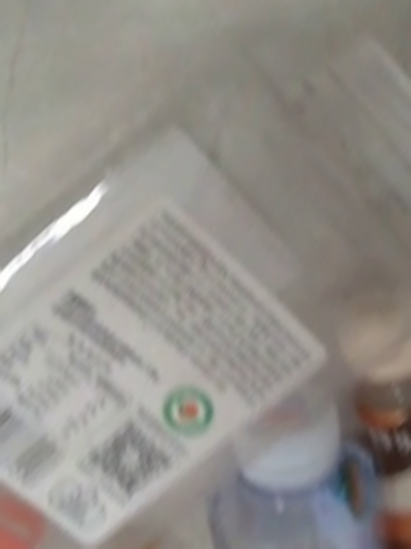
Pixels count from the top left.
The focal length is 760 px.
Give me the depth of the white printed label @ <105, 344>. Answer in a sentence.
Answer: Relative to the camera, the white printed label @ <105, 344> sits at a depth of 7.2 in.
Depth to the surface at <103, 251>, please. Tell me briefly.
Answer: The depth of the surface at <103, 251> is 6.8 in.
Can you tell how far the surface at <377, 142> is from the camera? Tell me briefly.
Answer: The surface at <377, 142> sits 6.9 in from the camera.
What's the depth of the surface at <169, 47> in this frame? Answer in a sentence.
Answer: The surface at <169, 47> lies at roughly 8.0 in from the camera.
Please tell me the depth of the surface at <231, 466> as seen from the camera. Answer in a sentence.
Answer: The surface at <231, 466> has a depth from the camera of 8.0 in.
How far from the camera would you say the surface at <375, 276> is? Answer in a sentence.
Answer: The estimated depth of the surface at <375, 276> from the camera is 9.2 in.
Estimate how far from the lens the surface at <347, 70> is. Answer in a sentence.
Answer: In this image, the depth of the surface at <347, 70> is roughly 6.9 in.
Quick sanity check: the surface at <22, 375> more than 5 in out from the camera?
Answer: yes
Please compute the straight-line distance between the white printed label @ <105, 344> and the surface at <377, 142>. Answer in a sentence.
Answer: The surface at <377, 142> lies at a distance from the white printed label @ <105, 344> of about 3.1 in.
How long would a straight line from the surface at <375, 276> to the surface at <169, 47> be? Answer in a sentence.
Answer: The straight-line distance between the surface at <375, 276> and the surface at <169, 47> is 3.6 in.
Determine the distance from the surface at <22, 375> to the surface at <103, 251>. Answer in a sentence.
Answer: As the crow flies, the surface at <22, 375> to the surface at <103, 251> is 1.5 in.
